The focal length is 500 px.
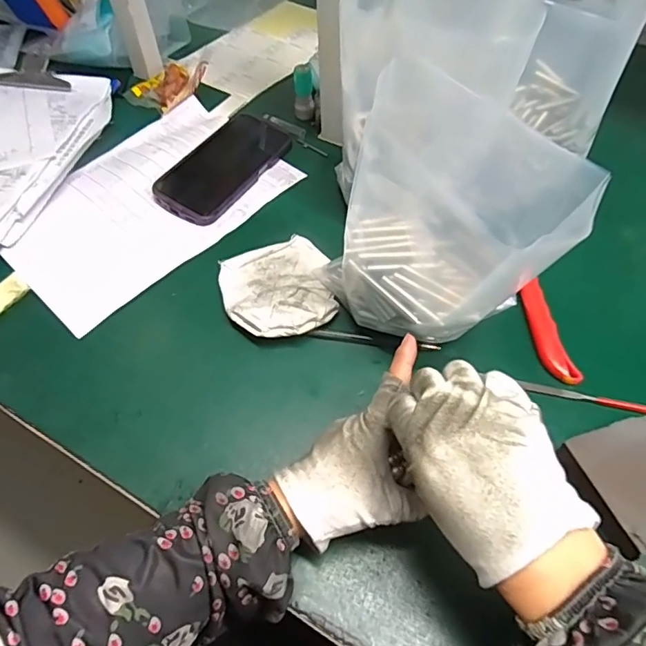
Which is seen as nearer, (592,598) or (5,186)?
(592,598)

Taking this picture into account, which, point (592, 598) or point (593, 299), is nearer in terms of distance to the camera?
point (592, 598)

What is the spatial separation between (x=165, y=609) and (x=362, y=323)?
0.248m

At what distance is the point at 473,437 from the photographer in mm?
253

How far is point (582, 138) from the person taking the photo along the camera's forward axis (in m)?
0.459

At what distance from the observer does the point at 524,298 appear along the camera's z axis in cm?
44.9

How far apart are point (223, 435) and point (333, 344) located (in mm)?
119

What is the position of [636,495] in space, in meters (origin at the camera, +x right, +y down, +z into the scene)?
(0.209, 0.115, 0.330)

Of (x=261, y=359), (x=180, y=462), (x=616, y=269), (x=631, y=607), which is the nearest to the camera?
(x=631, y=607)

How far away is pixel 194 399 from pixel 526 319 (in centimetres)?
29.5

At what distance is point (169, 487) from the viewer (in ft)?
1.192

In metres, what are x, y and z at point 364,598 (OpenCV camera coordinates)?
(0.027, 0.178, 0.320)

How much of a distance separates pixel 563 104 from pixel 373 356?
310 millimetres

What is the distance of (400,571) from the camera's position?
32.9cm

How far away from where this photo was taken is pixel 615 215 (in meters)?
0.510

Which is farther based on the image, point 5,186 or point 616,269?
point 5,186

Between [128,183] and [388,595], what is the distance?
48.0cm

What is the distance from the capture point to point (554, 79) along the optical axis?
486mm

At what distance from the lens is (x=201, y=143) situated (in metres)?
0.578

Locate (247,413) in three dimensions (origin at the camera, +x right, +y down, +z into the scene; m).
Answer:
(-0.062, 0.074, 0.403)

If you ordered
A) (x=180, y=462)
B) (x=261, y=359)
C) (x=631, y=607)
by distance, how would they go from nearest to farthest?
(x=631, y=607) → (x=180, y=462) → (x=261, y=359)

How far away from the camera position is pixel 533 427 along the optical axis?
0.261 metres

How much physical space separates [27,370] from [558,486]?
41.7 cm
